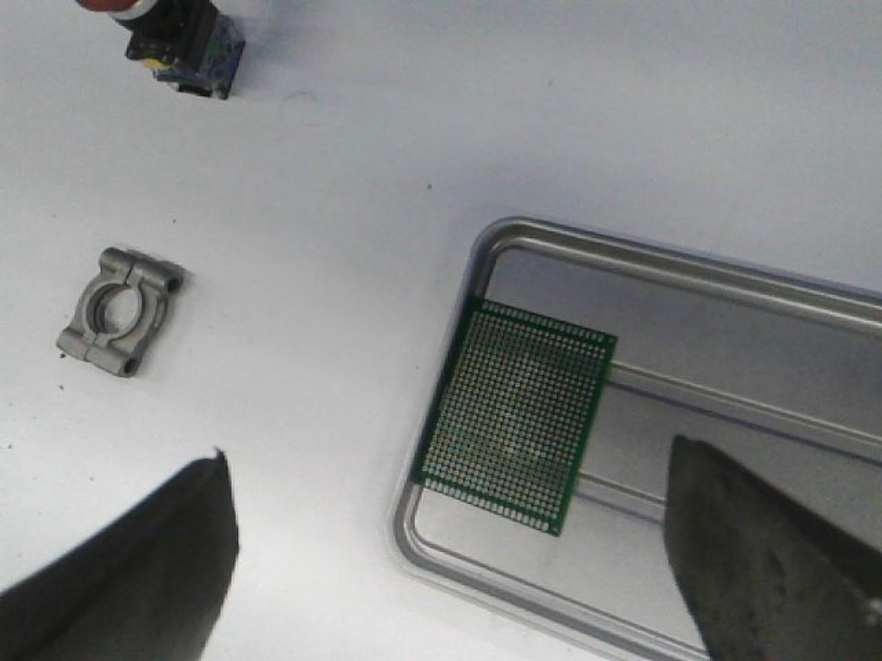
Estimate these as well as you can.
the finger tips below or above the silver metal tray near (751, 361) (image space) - Below
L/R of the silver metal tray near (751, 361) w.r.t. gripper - Right
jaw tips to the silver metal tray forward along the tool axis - 13.7 cm
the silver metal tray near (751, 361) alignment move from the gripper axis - 11.4 cm right; 3.6 cm down
